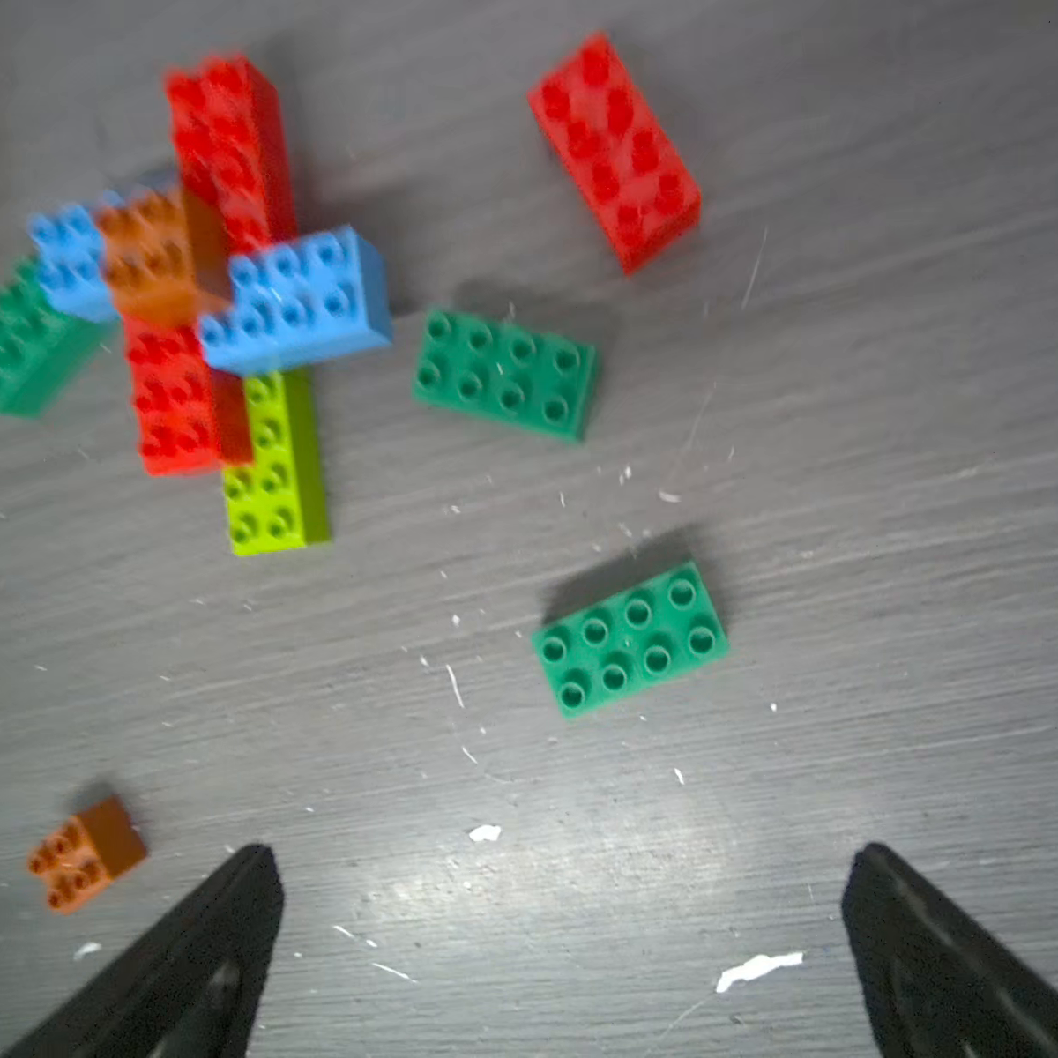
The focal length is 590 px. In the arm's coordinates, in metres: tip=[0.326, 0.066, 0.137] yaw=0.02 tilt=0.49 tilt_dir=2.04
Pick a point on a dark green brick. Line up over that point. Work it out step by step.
Dark green brick: pixel (630, 639)
Spot straight below the gripper: (651, 684)
Error right in the picture: about -0.007 m
Error up in the picture: about 0.014 m
Picture right, in the arm's axes = (cos(yaw), sin(yaw)) = (cos(0.02), sin(0.02)) = (1.000, 0.020)
Picture up, in the arm's axes = (-sin(yaw), cos(yaw)) = (-0.020, 1.000)
Move = error right * picture right + error up * picture up = -0.007 * (1.000, 0.020) + 0.014 * (-0.020, 1.000) = (-0.007, 0.014) m
Target = tip + move = (0.326, 0.066) + (-0.007, 0.014) = (0.319, 0.080) m
Distance to move = sqrt((-0.007)^2 + 0.014^2) = 0.016 m
Lined up to begin with (within 0.02 m)? 0.016 < 0.02, so yes
